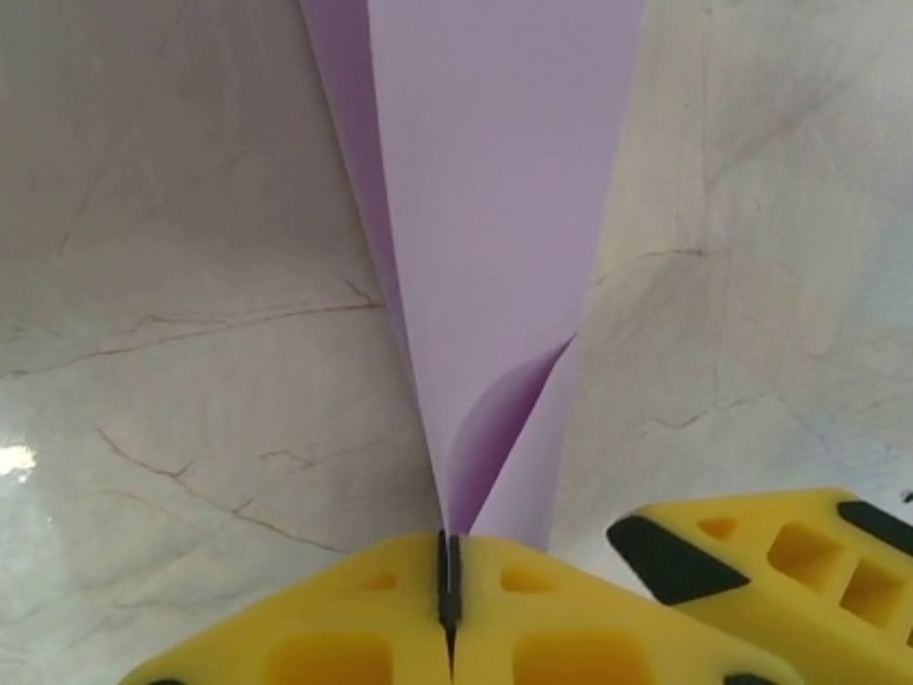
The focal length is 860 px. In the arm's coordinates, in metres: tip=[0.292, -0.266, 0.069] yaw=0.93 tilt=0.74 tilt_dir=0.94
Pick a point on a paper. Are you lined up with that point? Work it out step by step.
Paper: at (472, 3)
Where the gripper would land if it went straight down: (220, 390)
Error right in the image: about 0.049 m
Error up in the image: about 0.051 m
Image right, in the arm's axes = (cos(yaw), sin(yaw)) = (cos(0.93), sin(0.93)) = (0.598, 0.802)
Image up, in the arm's axes = (-sin(yaw), cos(yaw)) = (-0.802, 0.598)
Move = error right * image right + error up * image up = 0.049 * (0.598, 0.802) + 0.051 * (-0.802, 0.598) = (-0.012, 0.070) m
New position = tip + move = (0.292, -0.266) + (-0.012, 0.070) = (0.280, -0.196) m
Length of the move = sqrt((-0.012)^2 + 0.070^2) = 0.071 m
Lined up (within 0.02 m)? 0.071 >= 0.02, so no
